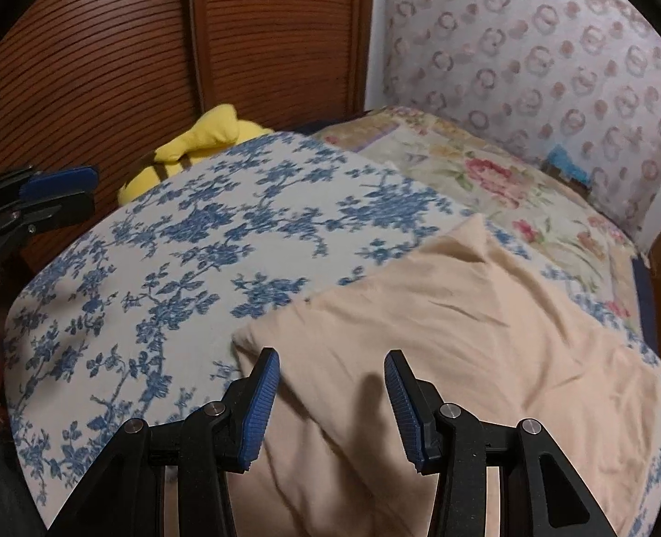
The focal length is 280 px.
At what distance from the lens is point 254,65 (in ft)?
2.281

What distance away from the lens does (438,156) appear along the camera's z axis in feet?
3.103

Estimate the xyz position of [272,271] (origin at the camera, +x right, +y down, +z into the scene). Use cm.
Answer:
(-4.3, 0.2, 20.8)

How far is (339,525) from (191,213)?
27.7 centimetres

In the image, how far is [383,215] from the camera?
254 millimetres

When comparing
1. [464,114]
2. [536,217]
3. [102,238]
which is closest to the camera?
[102,238]

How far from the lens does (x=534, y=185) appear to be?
0.896 metres

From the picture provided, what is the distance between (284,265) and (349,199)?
0.102 meters

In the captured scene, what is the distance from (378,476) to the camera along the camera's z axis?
0.325ft

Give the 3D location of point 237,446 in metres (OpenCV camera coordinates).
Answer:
(-0.025, 0.048, 0.063)

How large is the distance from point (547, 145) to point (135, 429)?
2.101 meters

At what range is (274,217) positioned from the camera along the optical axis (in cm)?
25.0

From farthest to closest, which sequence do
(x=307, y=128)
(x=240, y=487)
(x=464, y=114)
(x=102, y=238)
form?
1. (x=464, y=114)
2. (x=307, y=128)
3. (x=102, y=238)
4. (x=240, y=487)

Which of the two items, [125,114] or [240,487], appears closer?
[240,487]

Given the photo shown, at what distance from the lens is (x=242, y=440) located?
0.066 metres

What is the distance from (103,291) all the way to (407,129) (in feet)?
3.856

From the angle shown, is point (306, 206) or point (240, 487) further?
point (306, 206)

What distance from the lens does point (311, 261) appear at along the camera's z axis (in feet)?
0.705

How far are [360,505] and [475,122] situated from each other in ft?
6.876

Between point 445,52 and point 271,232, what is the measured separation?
78.83 inches

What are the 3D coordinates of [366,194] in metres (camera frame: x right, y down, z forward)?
(0.036, -0.075, 0.277)

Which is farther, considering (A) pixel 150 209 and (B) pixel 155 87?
(B) pixel 155 87

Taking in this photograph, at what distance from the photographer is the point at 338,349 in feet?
0.483
